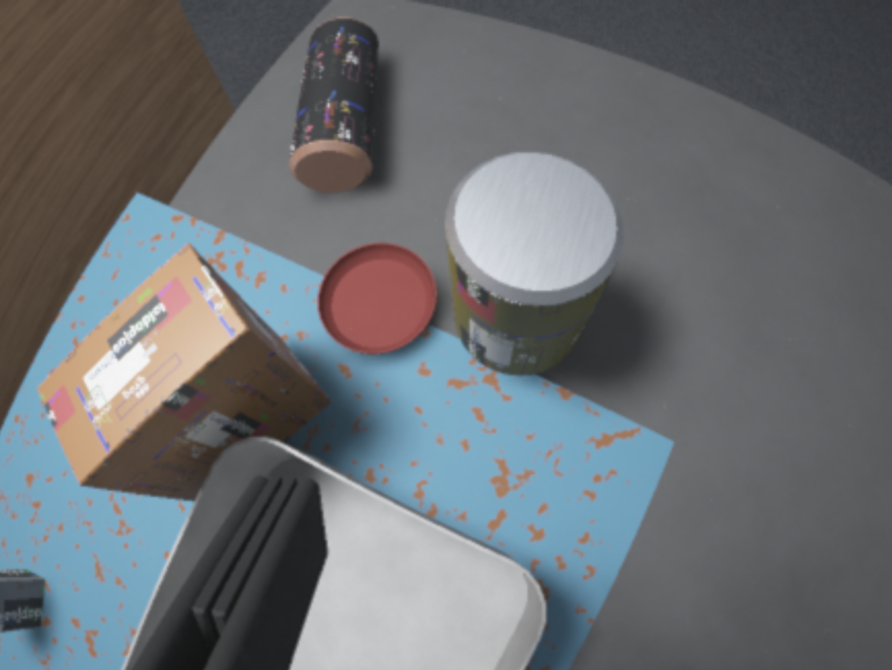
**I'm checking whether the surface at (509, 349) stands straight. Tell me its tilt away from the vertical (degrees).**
0

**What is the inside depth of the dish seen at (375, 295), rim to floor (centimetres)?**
0.9

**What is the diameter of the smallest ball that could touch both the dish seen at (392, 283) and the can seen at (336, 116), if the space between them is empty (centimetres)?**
4.7

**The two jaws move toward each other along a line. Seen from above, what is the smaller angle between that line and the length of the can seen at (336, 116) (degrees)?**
87

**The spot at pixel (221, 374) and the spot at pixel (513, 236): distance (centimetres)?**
12.6

